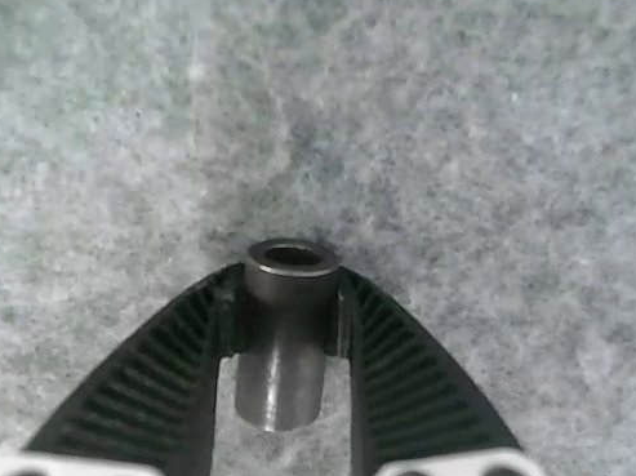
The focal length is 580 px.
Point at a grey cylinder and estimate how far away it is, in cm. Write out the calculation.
Pixel: (289, 274)
Edge pixels: (280, 429), (293, 239)
Size in pixels = √((293 − 280)² + (429 − 239)²) = 190 px
True size ≈ 3.7 cm
Depth = focal length × true size ÷ size in pixels = 580 × 3.7 ÷ 190 = 11.3 cm
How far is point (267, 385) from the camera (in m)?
0.11
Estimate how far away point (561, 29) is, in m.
0.11
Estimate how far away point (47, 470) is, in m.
0.07
